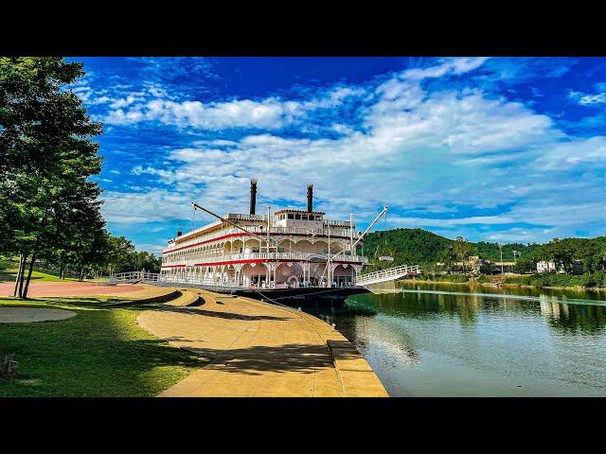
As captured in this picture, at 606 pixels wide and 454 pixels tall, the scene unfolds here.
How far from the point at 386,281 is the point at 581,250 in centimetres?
6586

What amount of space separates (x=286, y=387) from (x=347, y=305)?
34333mm

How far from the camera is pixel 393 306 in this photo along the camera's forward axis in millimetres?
41719

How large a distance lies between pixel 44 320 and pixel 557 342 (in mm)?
24190

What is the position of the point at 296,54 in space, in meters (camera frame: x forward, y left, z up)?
(3.92, 0.06, 1.79)

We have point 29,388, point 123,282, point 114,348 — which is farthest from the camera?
point 123,282

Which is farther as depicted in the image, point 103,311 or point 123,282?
point 123,282

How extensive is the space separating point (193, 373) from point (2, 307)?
12.7 meters

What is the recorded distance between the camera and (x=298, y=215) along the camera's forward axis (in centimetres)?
4216

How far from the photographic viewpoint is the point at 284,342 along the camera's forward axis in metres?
12.3

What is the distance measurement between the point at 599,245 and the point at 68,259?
88.5 metres

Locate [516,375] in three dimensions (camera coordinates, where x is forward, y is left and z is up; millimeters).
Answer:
(14055, -7918, -5495)

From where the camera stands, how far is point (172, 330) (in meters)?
13.3

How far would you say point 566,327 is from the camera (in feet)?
85.5

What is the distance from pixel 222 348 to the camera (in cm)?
1081

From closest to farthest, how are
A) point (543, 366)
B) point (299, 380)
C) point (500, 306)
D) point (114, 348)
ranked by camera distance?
1. point (299, 380)
2. point (114, 348)
3. point (543, 366)
4. point (500, 306)

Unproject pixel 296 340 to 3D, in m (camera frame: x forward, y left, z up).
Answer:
(12.78, 0.21, -3.85)

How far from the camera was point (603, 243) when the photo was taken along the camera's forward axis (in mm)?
74250

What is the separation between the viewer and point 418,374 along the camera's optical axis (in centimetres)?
1334

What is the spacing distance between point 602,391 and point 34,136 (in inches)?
762

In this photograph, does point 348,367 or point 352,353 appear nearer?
point 348,367

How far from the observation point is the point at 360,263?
3856 cm

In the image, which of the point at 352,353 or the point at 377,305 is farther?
the point at 377,305
